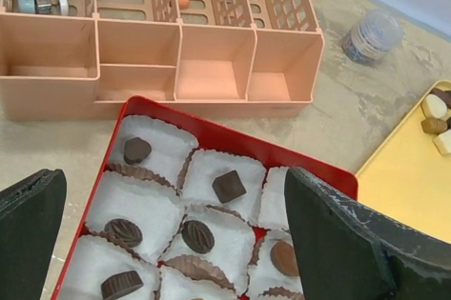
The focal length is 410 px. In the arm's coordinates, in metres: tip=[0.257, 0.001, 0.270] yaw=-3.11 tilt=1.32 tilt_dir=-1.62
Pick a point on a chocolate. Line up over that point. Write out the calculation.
Chocolate: at (122, 283)
Spot straight below the gripper: (106, 262)
Error right in the image ≈ 0.014 m
Error up in the image ≈ -0.017 m
Image right, in the arm's axes = (cos(yaw), sin(yaw)) = (cos(-3.11), sin(-3.11)) = (-1.000, -0.032)
Image up, in the arm's axes = (-sin(yaw), cos(yaw)) = (0.032, -1.000)
Move = error right × image right + error up × image up = 0.014 × (-1.000, -0.032) + (-0.017) × (0.032, -1.000) = (-0.015, 0.017) m
Goal = tip + move = (0.257, 0.001) + (-0.015, 0.017) = (0.242, 0.018) m
Length of the move = √((-0.015)² + 0.017²) = 0.023 m
Lined up to begin with (within 0.02 m)? 0.023 ≥ 0.02, so no
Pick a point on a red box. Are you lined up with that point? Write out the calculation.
Red box: at (220, 138)
Spot straight below the gripper: (106, 262)
Error right in the image ≈ 0.101 m
Error up in the image ≈ 0.119 m
Image right, in the arm's axes = (cos(yaw), sin(yaw)) = (cos(-3.11), sin(-3.11)) = (-1.000, -0.032)
Image up, in the arm's axes = (-sin(yaw), cos(yaw)) = (0.032, -1.000)
Move = error right × image right + error up × image up = 0.101 × (-1.000, -0.032) + 0.119 × (0.032, -1.000) = (-0.097, -0.122) m
Goal = tip + move = (0.257, 0.001) + (-0.097, -0.122) = (0.160, -0.121) m
Length of the move = √((-0.097)² + (-0.122)²) = 0.156 m
Lined up (within 0.02 m)? 0.156 ≥ 0.02, so no
